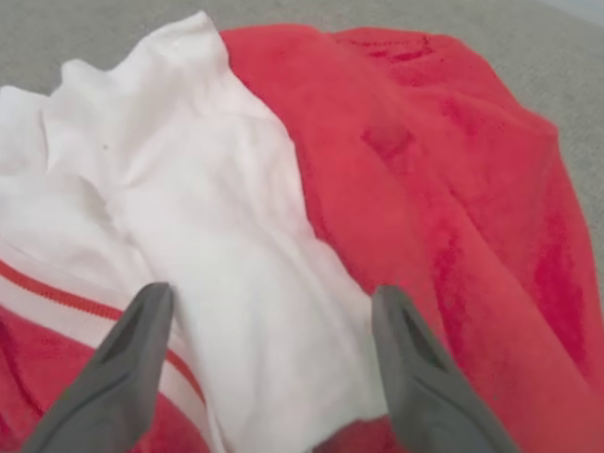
How far away from the viewer does pixel 149,350 sit? Give it in cm. Number only.
Answer: 8.9
what depth is pixel 516,145 at
Give it in cm. Number only.
Answer: 14.6
Is it more than 30 centimetres from the camera to pixel 274,69? (Y/N)
Answer: N
Say the depth of pixel 70,185. Give it in cm. Number only.
Answer: 11.9
Ranking pixel 550,292 and pixel 17,272 by distance from the camera, which comes out farther?
Answer: pixel 550,292
Please verify whether the lens is less than 30 centimetres from pixel 468,159. (Y/N)
Answer: Y
